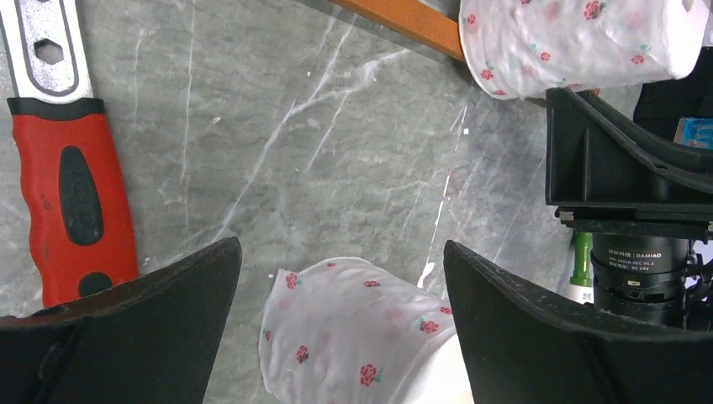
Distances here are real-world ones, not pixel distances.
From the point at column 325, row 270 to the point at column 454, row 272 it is twelve centimetres.
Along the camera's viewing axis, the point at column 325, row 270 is twenty-four centimetres out.
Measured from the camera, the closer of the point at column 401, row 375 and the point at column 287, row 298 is the point at column 401, row 375.
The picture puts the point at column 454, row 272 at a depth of thirteen centimetres.
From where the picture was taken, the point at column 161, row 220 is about eighteen centimetres away.
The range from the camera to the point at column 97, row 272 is sixteen centimetres.
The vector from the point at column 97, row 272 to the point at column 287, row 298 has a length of ten centimetres.
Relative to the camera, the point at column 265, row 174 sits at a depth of twenty-one centimetres.
